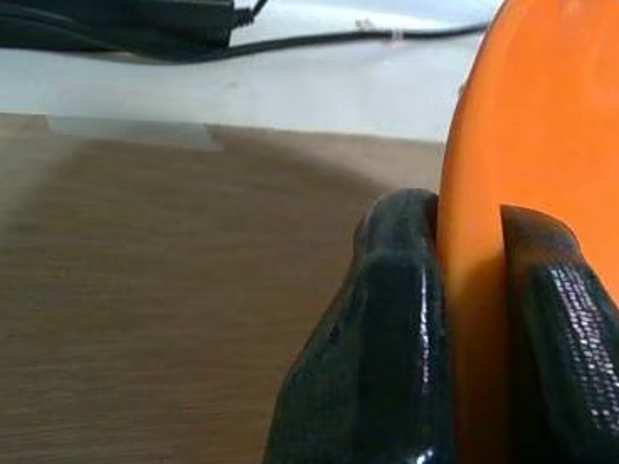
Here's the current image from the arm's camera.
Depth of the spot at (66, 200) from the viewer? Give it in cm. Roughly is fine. approximately 26 centimetres
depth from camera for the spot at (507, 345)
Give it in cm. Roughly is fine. approximately 7 centimetres
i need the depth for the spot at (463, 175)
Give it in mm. approximately 81 millimetres
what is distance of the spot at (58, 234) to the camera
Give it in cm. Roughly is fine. approximately 25 centimetres
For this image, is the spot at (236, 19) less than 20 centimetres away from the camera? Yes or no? no
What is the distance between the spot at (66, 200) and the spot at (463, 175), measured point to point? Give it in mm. approximately 207 millimetres
